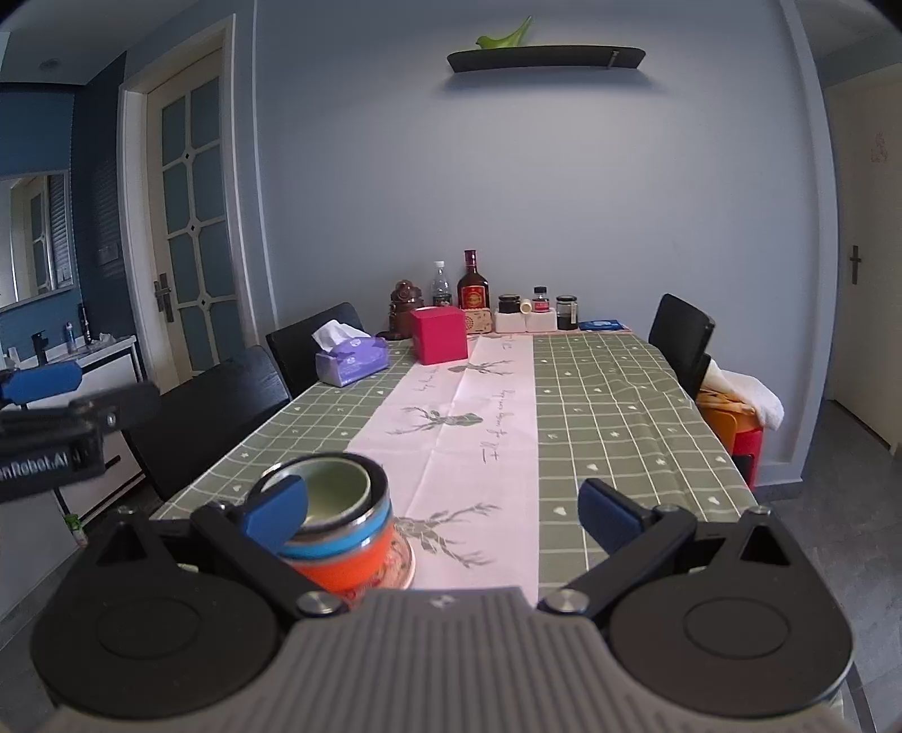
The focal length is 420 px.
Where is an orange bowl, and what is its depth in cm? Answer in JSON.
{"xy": [339, 573], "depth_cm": 31.1}
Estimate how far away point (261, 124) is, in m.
1.273
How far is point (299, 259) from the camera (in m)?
1.432
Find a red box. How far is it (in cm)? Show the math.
Position in the image: (440, 329)
Endpoints: (436, 306), (442, 362)
Size in the image = sqrt((442 - 436)**2 + (362 - 306)**2) = 56 px
True size ~ 13.7 cm
Depth = focal length * true size / size in the image = 420 * 13.7 / 56 = 102.8 cm
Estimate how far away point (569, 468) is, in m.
0.544
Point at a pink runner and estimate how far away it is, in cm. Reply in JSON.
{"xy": [452, 436], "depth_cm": 66.4}
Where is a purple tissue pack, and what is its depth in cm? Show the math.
Position in the image: (361, 357)
Endpoints: (317, 374), (387, 345)
Size in the image = sqrt((387 - 317)**2 + (374 - 345)**2) = 76 px
True size ~ 18.2 cm
Depth = focal length * true size / size in the image = 420 * 18.2 / 76 = 100.6 cm
